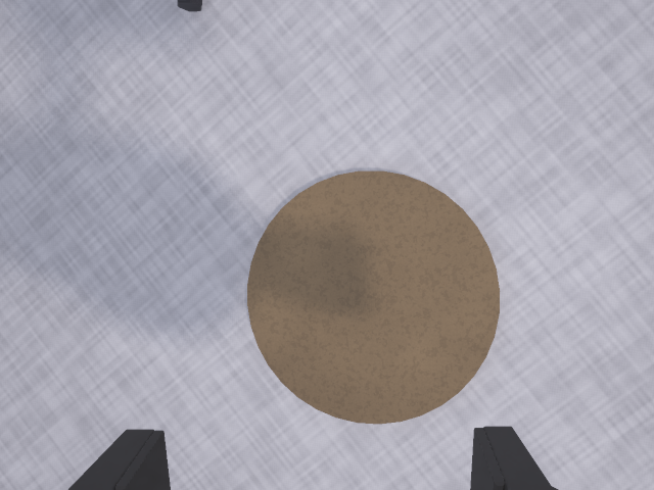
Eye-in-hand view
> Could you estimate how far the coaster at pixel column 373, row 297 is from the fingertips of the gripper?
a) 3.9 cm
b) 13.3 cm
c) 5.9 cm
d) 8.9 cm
d
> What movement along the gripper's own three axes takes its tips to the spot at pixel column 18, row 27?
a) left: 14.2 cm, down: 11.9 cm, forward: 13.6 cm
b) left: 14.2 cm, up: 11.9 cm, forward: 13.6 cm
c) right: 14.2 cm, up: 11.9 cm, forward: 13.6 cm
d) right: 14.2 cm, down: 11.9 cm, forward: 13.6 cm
b
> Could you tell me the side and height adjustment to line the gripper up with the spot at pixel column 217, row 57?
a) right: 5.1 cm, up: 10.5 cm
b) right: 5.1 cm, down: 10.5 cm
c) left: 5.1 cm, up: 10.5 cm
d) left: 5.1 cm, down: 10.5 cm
c
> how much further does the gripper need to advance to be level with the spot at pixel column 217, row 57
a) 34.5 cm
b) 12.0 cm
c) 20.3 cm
b
